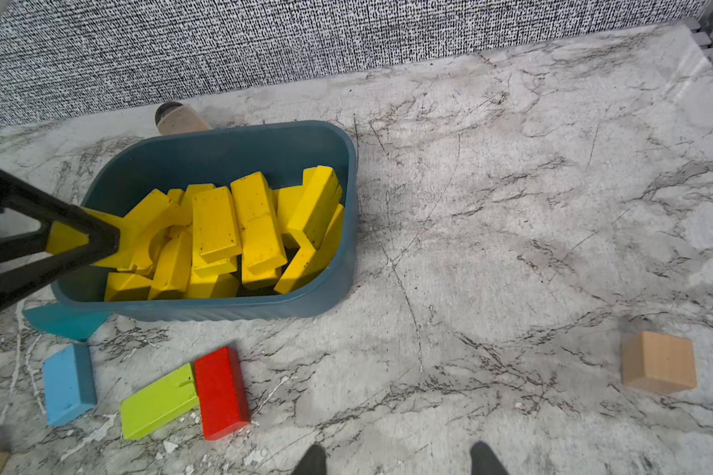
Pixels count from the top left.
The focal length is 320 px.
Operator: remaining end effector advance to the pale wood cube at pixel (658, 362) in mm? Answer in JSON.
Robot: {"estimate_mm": 104}
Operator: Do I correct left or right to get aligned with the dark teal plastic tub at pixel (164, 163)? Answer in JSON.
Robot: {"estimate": "left"}
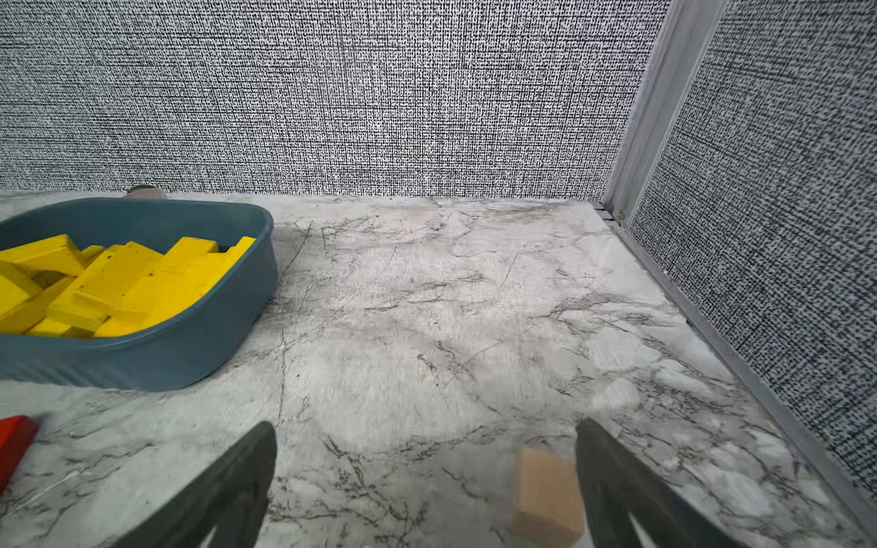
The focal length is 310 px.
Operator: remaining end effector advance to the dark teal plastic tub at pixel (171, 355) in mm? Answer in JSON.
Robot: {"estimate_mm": 86}
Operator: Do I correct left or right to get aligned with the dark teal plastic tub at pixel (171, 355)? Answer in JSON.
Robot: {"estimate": "left"}
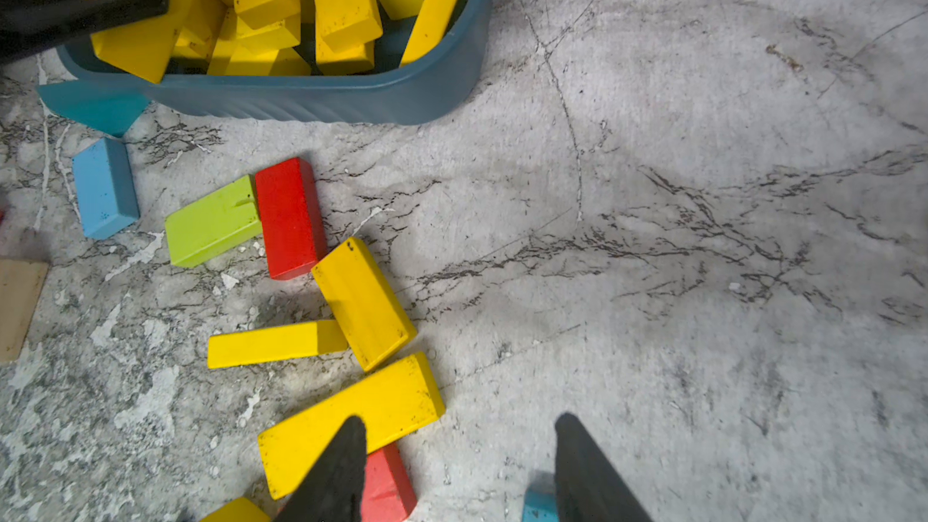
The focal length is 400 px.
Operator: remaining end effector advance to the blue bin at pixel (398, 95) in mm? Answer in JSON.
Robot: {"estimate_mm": 117}
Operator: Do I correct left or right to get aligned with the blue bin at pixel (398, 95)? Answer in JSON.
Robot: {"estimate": "left"}
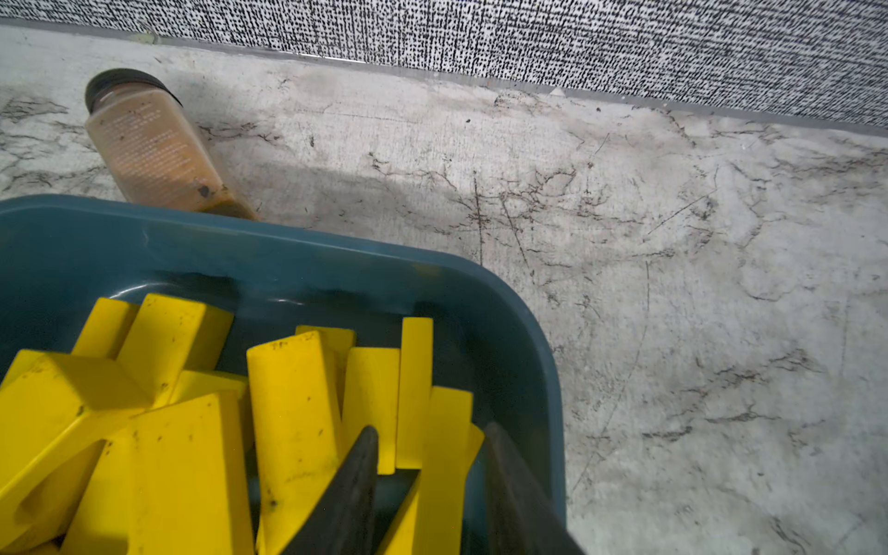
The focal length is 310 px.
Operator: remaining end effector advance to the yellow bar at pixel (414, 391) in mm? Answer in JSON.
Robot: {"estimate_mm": 42}
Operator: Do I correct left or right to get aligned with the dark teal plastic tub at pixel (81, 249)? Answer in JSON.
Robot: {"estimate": "left"}
